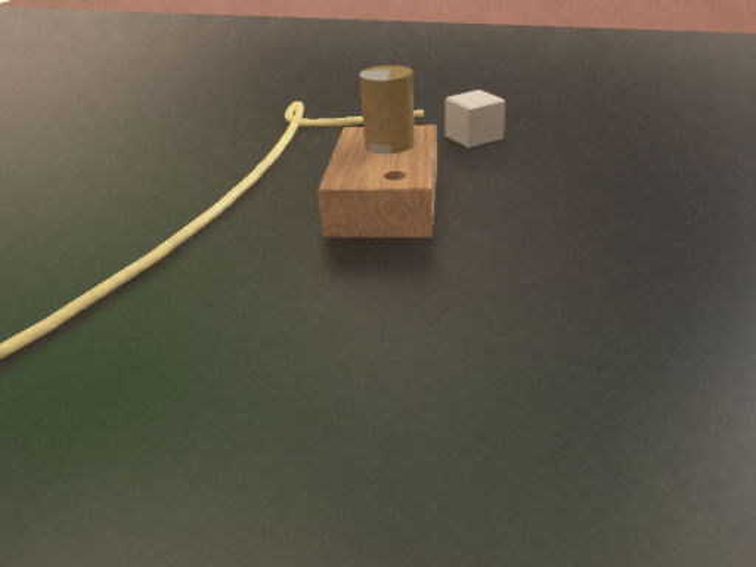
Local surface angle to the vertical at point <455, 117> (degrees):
0 degrees
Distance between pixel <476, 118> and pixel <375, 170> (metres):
0.085 metres
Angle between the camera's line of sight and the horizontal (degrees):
32 degrees
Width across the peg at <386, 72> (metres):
0.021 metres
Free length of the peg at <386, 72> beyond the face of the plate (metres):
0.030 metres
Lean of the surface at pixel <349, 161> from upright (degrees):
90 degrees
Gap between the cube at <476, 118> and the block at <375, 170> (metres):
0.025 metres
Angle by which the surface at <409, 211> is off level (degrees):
90 degrees
